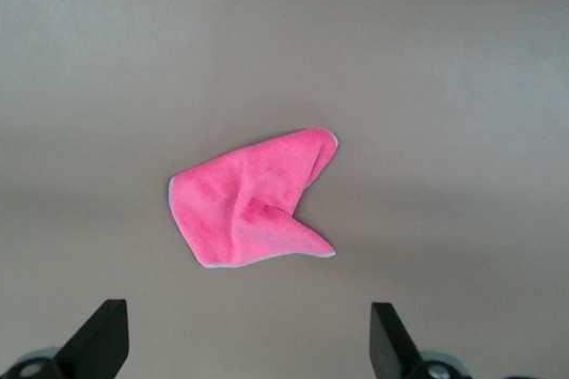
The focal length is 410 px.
Determine whether the towel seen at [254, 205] is within 20 centimetres of the end-effector fingertips. Yes or no?
No.
